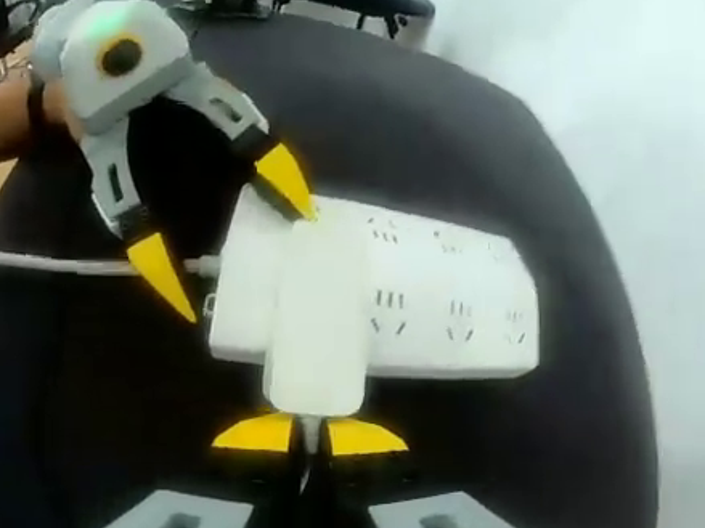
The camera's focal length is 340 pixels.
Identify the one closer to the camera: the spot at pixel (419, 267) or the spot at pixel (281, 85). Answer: spot at pixel (419, 267)
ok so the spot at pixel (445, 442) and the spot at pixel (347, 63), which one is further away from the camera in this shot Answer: spot at pixel (347, 63)
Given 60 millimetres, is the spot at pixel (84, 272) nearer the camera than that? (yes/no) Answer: No.
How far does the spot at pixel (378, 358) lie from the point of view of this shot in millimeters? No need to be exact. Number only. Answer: 164
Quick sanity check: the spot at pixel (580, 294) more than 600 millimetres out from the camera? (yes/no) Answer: No.
